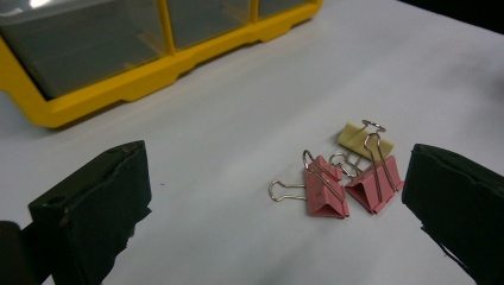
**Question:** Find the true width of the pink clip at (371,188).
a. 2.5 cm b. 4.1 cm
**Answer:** b

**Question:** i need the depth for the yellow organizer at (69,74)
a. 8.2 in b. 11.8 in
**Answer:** a

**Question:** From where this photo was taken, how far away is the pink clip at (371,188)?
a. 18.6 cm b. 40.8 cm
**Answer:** a

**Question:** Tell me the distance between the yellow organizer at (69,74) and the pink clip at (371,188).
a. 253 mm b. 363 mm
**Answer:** a

